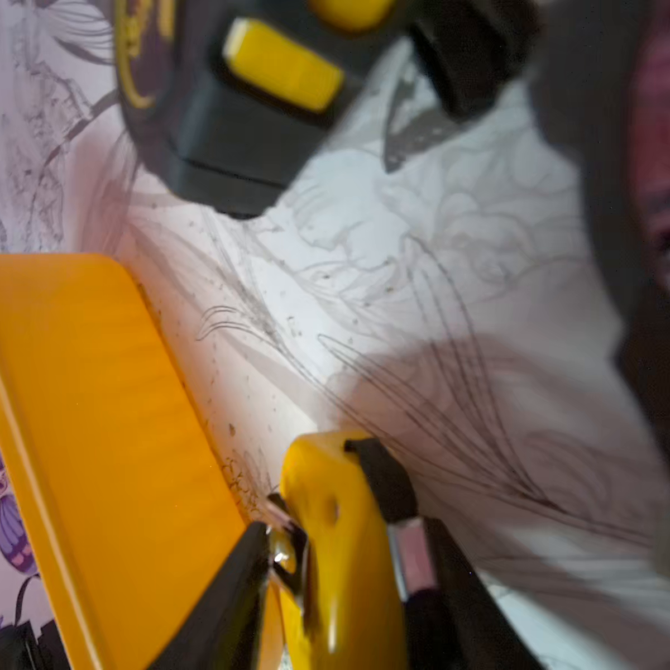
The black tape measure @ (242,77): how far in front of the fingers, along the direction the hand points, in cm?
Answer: 1.4 cm
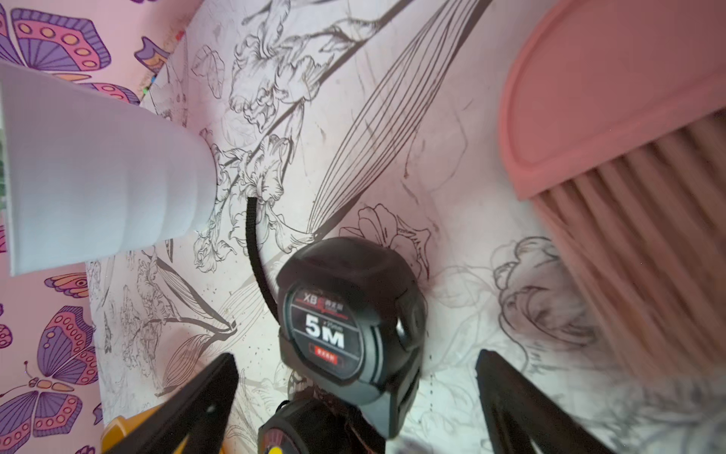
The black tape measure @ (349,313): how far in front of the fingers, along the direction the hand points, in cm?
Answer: 1.2 cm
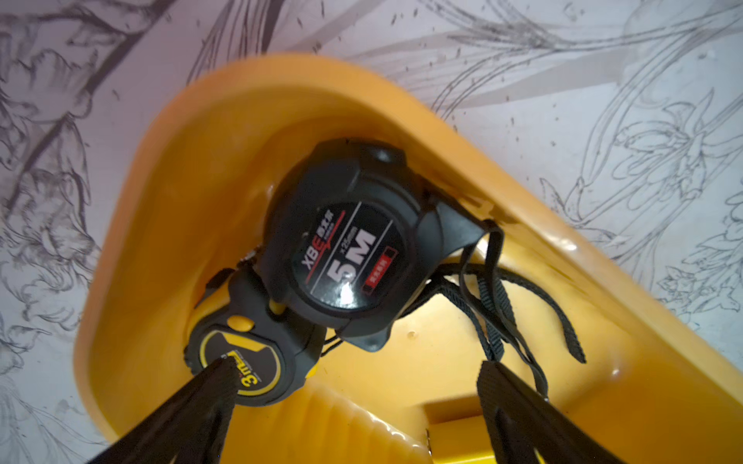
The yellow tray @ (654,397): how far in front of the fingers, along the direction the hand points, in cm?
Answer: 1.5 cm
